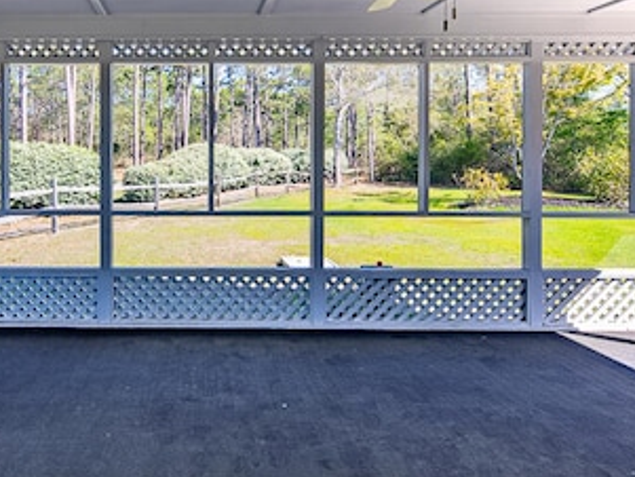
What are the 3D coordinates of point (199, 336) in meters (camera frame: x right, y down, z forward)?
(-1.11, 0.88, 4.89)

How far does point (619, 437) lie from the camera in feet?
12.4

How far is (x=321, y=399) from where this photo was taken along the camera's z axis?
3.85 meters

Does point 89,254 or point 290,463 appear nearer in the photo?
point 290,463

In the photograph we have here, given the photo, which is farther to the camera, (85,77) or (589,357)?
(85,77)

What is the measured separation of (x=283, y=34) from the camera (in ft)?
16.0

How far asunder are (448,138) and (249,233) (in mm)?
3974

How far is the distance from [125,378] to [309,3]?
336 cm

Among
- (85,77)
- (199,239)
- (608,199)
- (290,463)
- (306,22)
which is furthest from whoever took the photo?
(85,77)

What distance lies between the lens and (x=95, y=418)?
323 cm

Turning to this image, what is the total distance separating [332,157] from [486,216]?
1.85m

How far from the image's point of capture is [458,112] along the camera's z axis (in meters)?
9.11

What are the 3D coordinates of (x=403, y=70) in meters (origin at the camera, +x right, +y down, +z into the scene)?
(1.41, -2.97, 9.58)

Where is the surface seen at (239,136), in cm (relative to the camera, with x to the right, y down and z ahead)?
(-147, -188, 953)

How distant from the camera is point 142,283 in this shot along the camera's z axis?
494cm

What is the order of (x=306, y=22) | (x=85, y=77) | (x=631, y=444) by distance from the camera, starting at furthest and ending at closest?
(x=85, y=77)
(x=306, y=22)
(x=631, y=444)

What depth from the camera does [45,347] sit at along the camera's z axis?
433cm

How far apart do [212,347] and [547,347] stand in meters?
2.90

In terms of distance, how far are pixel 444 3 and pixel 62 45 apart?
348 centimetres

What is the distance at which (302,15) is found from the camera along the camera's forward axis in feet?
15.8

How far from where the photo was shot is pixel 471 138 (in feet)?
30.2

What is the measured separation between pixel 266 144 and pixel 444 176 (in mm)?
2885
